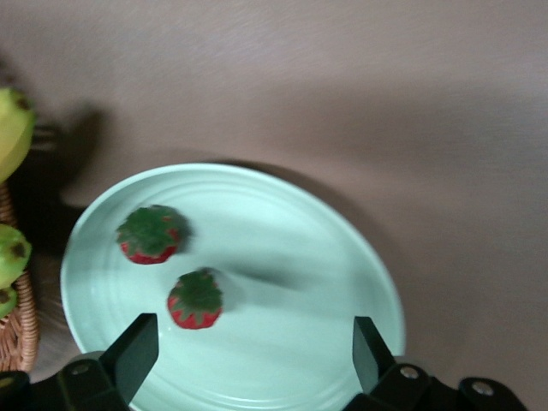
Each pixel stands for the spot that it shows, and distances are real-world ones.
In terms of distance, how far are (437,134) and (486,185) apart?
0.119ft

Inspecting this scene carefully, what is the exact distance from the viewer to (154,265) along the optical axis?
0.679 ft

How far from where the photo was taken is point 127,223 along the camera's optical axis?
17.4cm

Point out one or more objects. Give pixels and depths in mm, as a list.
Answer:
- plate (282, 343): 212 mm

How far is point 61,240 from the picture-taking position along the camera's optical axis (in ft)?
0.712

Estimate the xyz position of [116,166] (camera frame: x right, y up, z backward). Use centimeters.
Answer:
(-9.3, 2.5, -19.2)

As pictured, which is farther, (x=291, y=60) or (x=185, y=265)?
(x=185, y=265)

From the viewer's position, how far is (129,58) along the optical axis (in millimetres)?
169

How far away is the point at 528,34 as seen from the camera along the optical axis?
139mm

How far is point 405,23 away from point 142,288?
0.679 ft

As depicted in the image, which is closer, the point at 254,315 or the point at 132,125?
the point at 132,125

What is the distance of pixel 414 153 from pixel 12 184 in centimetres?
23.8

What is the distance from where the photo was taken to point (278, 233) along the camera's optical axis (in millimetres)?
185

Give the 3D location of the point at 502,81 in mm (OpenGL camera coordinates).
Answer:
(100, 57, -146)

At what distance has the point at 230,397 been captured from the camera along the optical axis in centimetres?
23.2

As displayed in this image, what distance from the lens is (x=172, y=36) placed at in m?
0.162

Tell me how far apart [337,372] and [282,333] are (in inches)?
1.65

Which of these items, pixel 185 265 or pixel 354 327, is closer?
pixel 354 327
